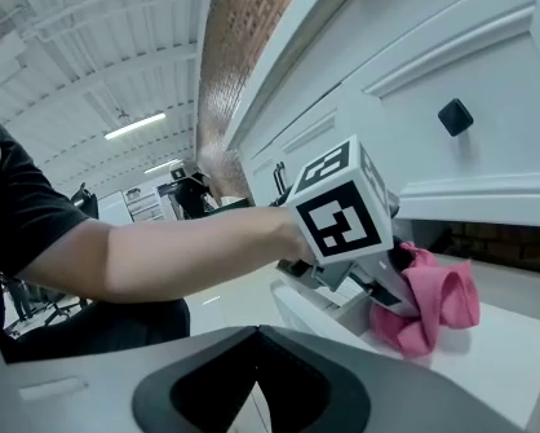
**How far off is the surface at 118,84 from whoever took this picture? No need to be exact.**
2.27 meters

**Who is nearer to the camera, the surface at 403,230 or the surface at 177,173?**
the surface at 403,230

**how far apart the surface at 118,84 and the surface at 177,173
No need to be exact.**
1.84 meters

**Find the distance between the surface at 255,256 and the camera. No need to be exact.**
0.20 meters

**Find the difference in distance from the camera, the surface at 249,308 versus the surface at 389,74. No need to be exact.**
0.75 meters

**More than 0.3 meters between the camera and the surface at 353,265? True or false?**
false

